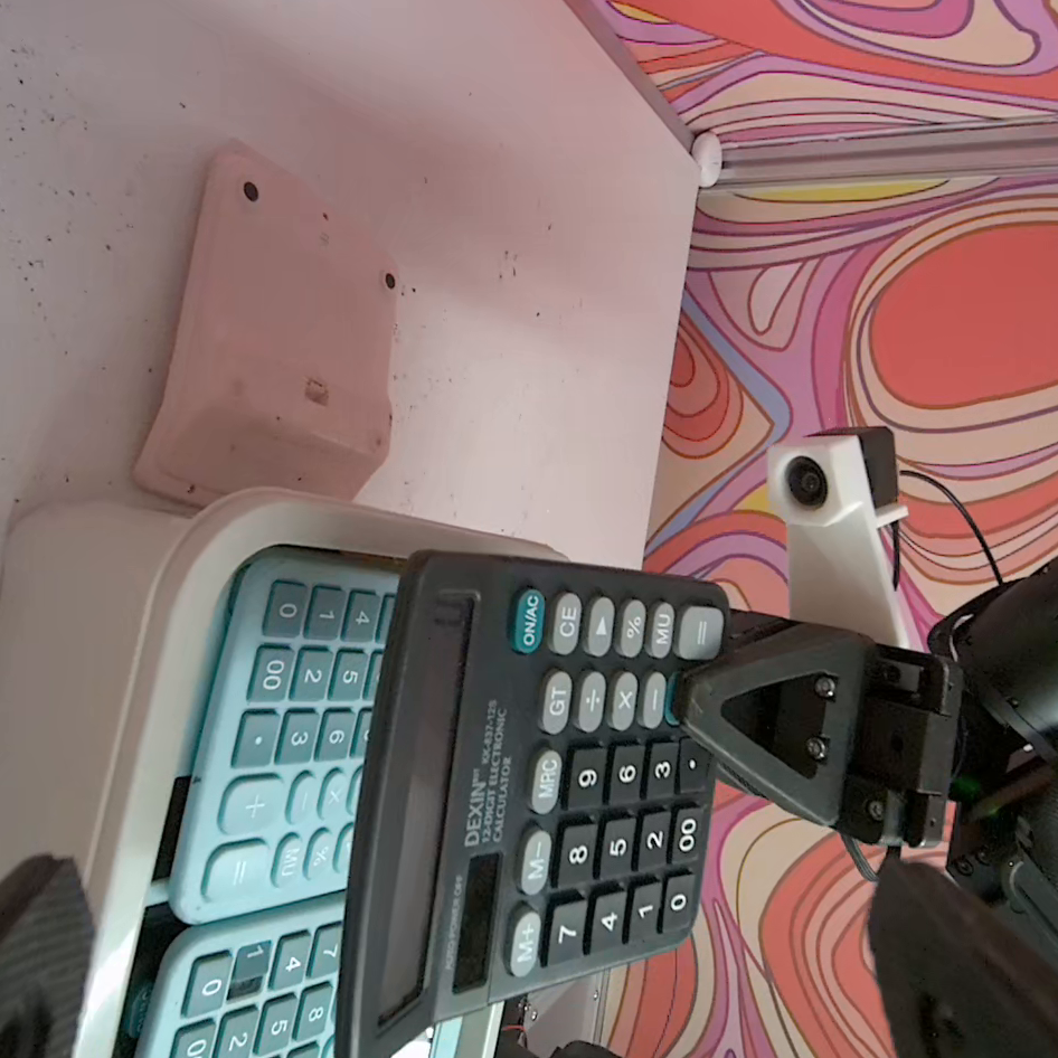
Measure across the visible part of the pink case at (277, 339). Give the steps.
Actual size: about 10.5 cm
Opposite edges: (179, 315), (388, 368)
Apparent size = sqrt((388 - 179)^2 + (368 - 315)^2) = 216 px
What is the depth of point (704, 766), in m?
0.265
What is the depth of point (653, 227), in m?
0.695
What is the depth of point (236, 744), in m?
0.255
